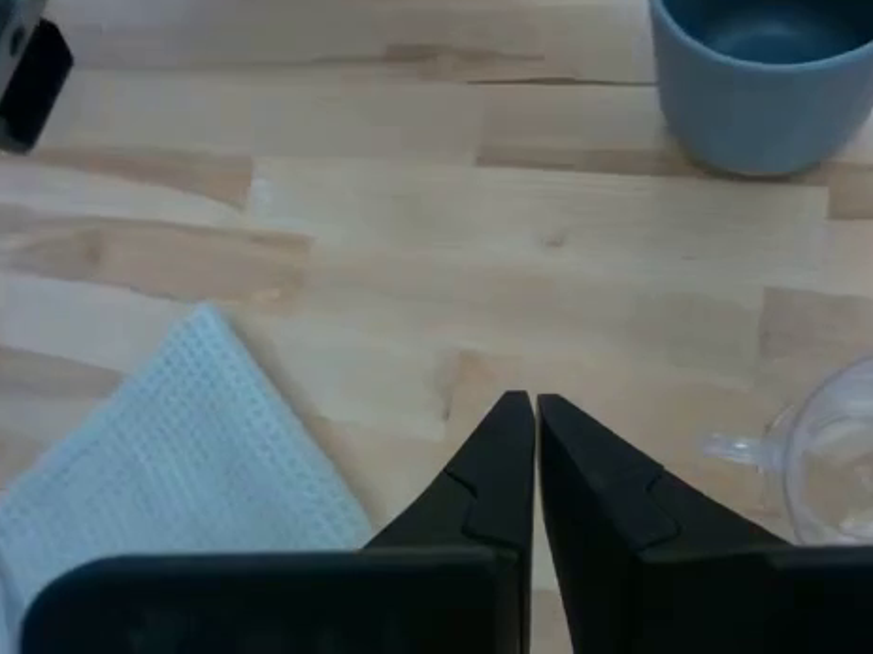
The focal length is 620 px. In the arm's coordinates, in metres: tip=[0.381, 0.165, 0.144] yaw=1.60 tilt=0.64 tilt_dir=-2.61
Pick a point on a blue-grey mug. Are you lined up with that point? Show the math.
Blue-grey mug: pixel (779, 44)
Spot straight below the gripper: (639, 424)
Error right in the picture ~ 0.064 m
Error up in the picture ~ 0.158 m
Picture right, in the arm's axes = (cos(yaw), sin(yaw)) = (cos(1.60), sin(1.60)) = (-0.029, 1.000)
Picture up, in the arm's axes = (-sin(yaw), cos(yaw)) = (-1.000, -0.029)
Move = error right * picture right + error up * picture up = 0.064 * (-0.029, 1.000) + 0.158 * (-1.000, -0.029) = (-0.160, 0.059) m
New position = tip + move = (0.381, 0.165) + (-0.160, 0.059) = (0.221, 0.224) m
Length of the move = sqrt((-0.160)**2 + 0.059**2) = 0.171 m
Lined up (within 0.02 m)? 0.171 >= 0.02, so no
